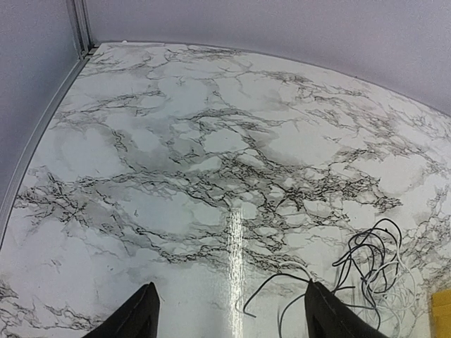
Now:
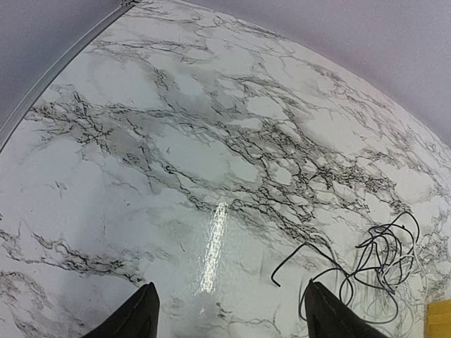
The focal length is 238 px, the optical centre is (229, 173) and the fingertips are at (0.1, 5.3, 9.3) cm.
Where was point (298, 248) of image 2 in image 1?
[271, 278]
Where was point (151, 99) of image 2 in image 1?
[113, 165]
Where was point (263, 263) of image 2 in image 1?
[237, 299]
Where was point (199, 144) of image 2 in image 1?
[162, 200]
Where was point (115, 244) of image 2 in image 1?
[108, 304]
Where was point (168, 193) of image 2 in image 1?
[142, 253]
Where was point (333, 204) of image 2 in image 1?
[306, 225]
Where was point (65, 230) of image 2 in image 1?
[68, 298]
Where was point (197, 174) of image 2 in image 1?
[164, 230]
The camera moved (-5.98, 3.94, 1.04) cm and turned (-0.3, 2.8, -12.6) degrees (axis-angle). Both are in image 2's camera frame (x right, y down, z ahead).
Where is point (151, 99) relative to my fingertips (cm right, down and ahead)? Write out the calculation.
Same point in image 1: (113, 165)
Lens distortion: too large to triangulate
Depth ≈ 24.6 cm
Right of the camera ≈ -8.7 cm
Down from the camera ≈ -8.2 cm
Offset = (right, down, depth) - fingertips = (-8.7, -8.2, 24.6) - (0.1, 5.3, 9.3) = (-8.8, -13.5, 15.3) cm
Would closing now pinch that exact spot? no
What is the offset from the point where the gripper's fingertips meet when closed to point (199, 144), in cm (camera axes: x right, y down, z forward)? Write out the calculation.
Same point in image 1: (162, 200)
Lens distortion: small
With the camera's turn undone = (162, 200) rotated by (0.3, -2.8, 12.6) degrees = (145, 182)
Shift in x = 145 - 199 = -54 px
Pixels from centre = 145 - 229 = -84 px
Depth = (focal length * move right - pixels from centre * move ahead) / shift = (238 * (-5.98) - (-84) * 1.04) / (-54) = (-1423.24 - (-87.36)) / (-54) = -1335.88 / (-54) = 24.7 cm
Right of the camera = (x - centre x) * depth / focal length = (199 - 229) * 24.7 / 238 = -3.1 cm
Down from the camera = (y - centre y) * depth / focal length = (144 - 173) * 24.7 / 238 = -3.0 cm
Offset = (right, down, depth) - fingertips = (-3.1, -3.0, 24.7) - (0.1, 5.3, 9.3) = (-3.2, -8.3, 15.4) cm
Would closing now pinch that exact spot? no
